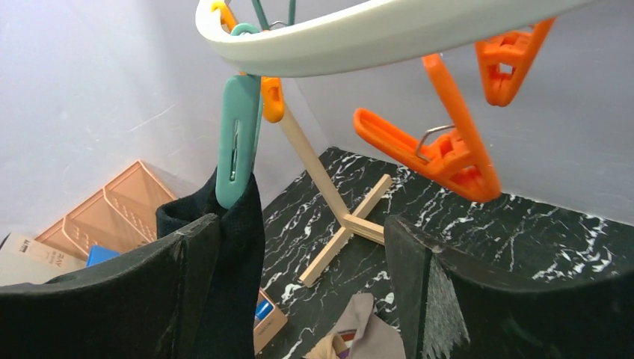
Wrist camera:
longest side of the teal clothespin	0.053 meters
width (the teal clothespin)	0.015 meters
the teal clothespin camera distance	0.133 meters
